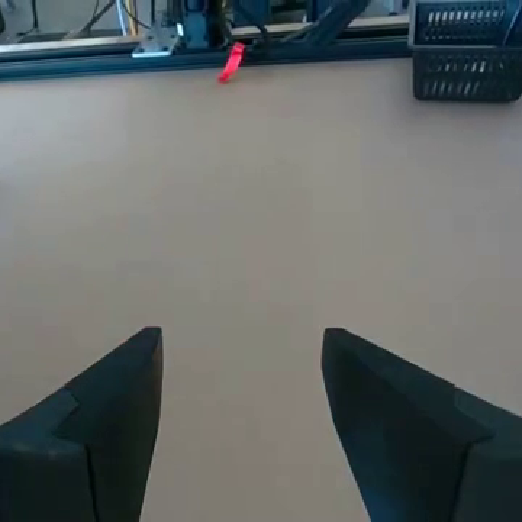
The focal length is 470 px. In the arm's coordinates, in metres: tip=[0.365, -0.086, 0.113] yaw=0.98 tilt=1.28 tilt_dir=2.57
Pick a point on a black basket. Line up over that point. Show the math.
Black basket: pixel (469, 70)
Where the gripper would land: below the picture
Offset right in the picture ≈ 0.220 m
Offset up in the picture ≈ 0.353 m
Picture right, in the arm's axes = (cos(yaw), sin(yaw)) = (cos(0.98), sin(0.98)) = (0.557, 0.830)
Picture up, in the arm's axes = (-sin(yaw), cos(yaw)) = (-0.830, 0.557)
Move = offset right × picture right + offset up × picture up = 0.220 × (0.557, 0.830) + 0.353 × (-0.830, 0.557) = (-0.170, 0.379) m
Goal = tip + move = (0.365, -0.086) + (-0.170, 0.379) = (0.195, 0.293) m
Distance to move = √((-0.170)² + 0.379²) = 0.415 m
Lined up before the move (within 0.02 m)? 0.415 ≥ 0.02, so no
